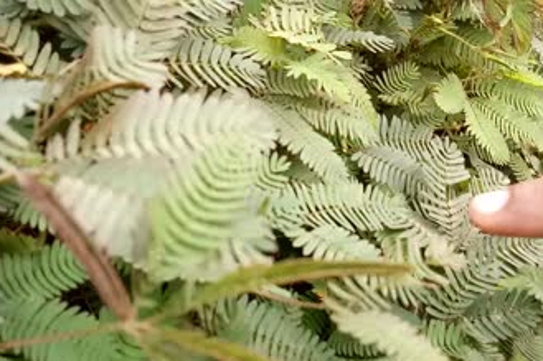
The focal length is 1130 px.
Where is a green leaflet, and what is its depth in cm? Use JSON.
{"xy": [274, 279], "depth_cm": 21.1}
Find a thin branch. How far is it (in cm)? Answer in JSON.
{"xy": [43, 340], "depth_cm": 21.9}
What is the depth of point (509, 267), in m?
0.327
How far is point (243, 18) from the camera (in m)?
0.325
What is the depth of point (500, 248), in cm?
33.0
